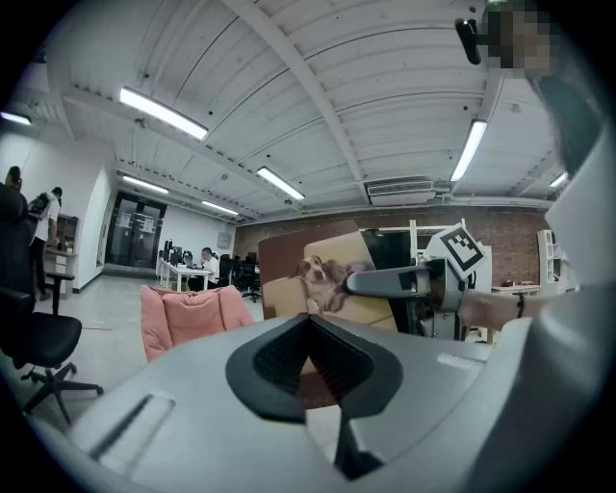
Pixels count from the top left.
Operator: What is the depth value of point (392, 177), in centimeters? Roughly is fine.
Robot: about 244 cm
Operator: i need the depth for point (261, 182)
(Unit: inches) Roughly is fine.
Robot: about 125 in
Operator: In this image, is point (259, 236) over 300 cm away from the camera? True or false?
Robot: true
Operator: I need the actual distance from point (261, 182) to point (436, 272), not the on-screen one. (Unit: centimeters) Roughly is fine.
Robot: about 362 cm
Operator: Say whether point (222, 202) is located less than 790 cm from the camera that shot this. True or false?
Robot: true
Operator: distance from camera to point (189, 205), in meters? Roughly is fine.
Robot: about 4.26 m
